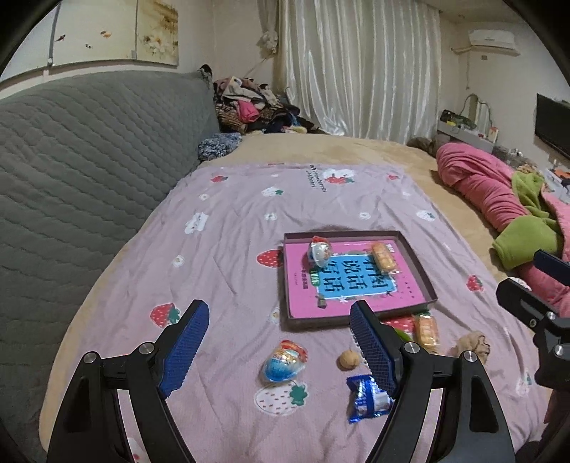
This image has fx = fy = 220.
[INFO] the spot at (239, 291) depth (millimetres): 423
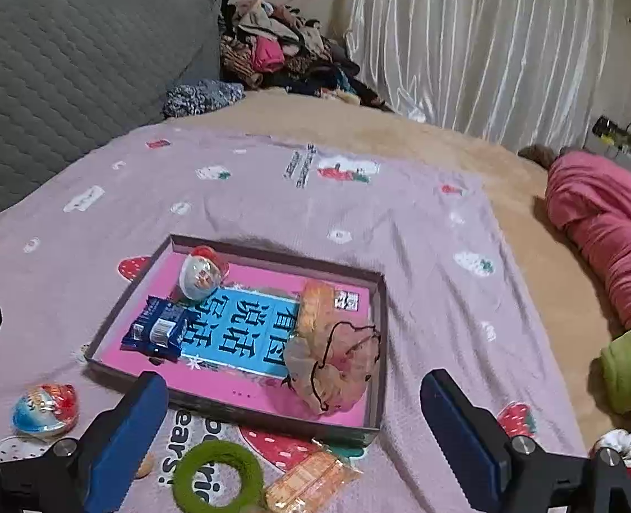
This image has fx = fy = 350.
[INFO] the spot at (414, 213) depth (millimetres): 652
